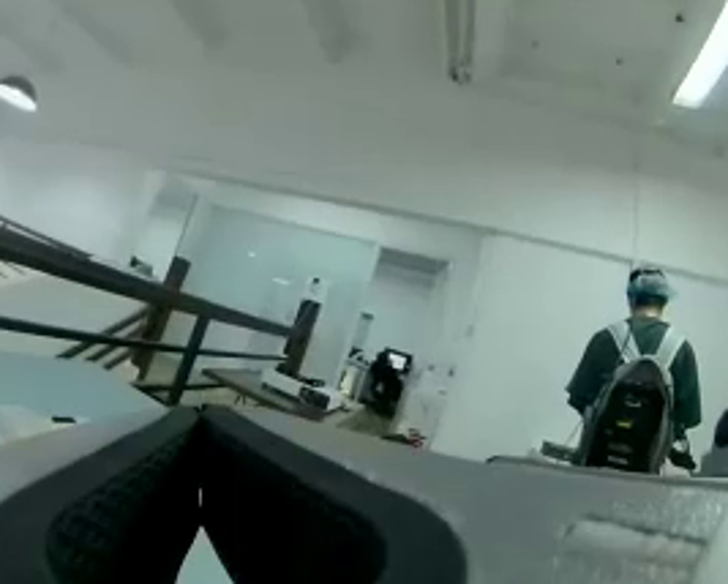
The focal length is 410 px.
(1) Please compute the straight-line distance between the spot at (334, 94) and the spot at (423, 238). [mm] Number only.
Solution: 1922
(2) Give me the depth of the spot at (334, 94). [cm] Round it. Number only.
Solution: 357
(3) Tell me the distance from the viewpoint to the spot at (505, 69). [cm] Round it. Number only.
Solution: 334
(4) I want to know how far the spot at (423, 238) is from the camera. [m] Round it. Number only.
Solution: 4.77
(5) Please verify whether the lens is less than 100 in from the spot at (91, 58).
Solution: Nope.
